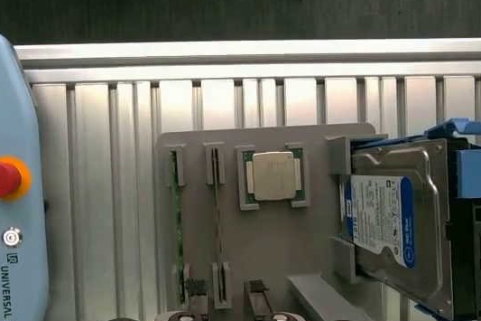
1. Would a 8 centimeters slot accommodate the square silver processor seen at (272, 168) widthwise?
yep
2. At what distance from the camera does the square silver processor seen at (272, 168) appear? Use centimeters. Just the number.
32
